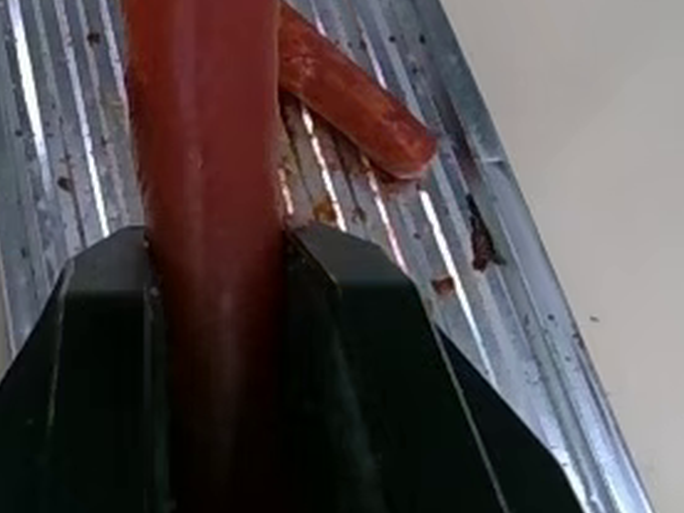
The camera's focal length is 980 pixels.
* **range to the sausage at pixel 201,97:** 8.9 cm
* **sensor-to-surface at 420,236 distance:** 26.7 cm
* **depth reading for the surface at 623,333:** 27.0 cm
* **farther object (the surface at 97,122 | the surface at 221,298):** The surface at 97,122
